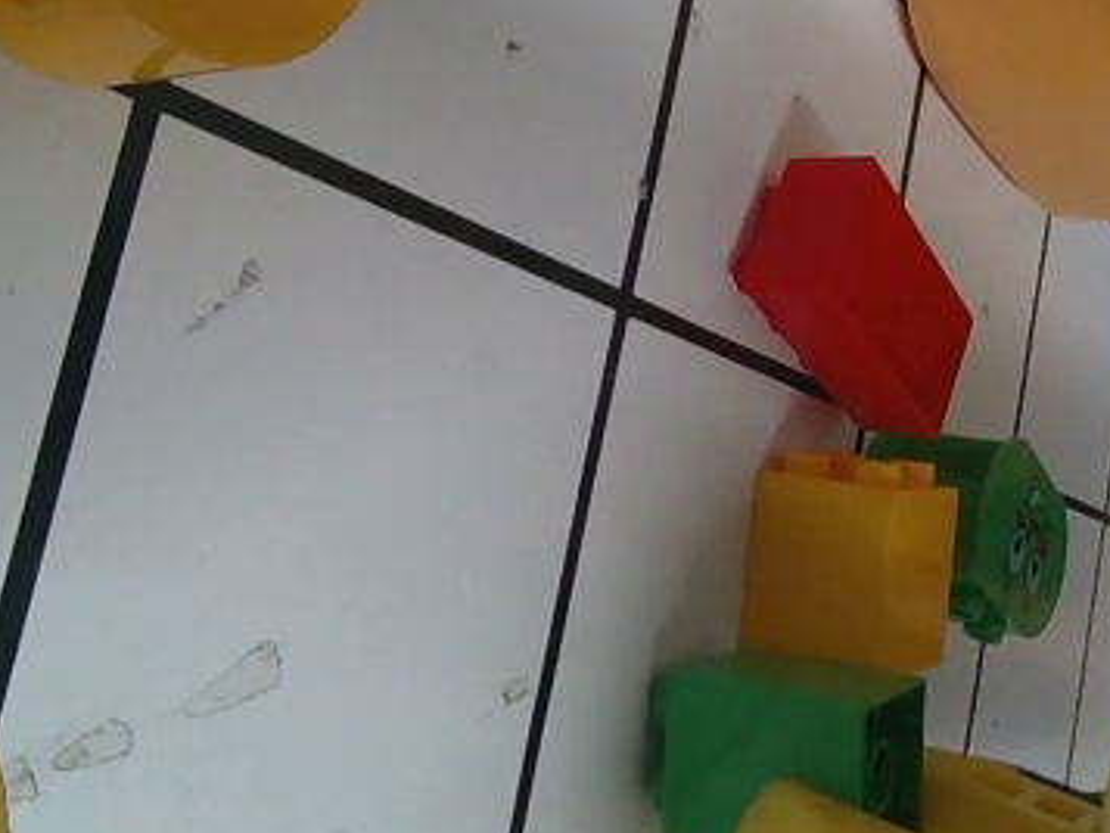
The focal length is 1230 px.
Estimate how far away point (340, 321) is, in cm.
17.5
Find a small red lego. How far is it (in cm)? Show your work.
Location: (834, 265)
Edges: (797, 353), (928, 242)
Apparent span = √((928 - 797)² + (353 - 242)²) = 172 px
Real span ≈ 3.6 cm
Distance = focal length × real span / apparent span = 1230 × 3.6 / 172 = 25.7 cm
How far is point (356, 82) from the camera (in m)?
0.174
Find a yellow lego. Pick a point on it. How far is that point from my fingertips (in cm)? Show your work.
Where the fingertips would meet: at (553, 774), depth ≈ 9.4 cm
Yellow lego: at (847, 536), depth ≈ 24.6 cm
Ahead = object depth - fingertip depth = 24.6 - 9.4 = 15.2 cm
Right of the fingertips ≈ 6.1 cm
Down from the fingertips ≈ 0.8 cm
Total distance = √(ahead² + right² + down²) = √(15.2² + 6.1² + 0.8²) = 16.4 cm
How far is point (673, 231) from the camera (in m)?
0.233
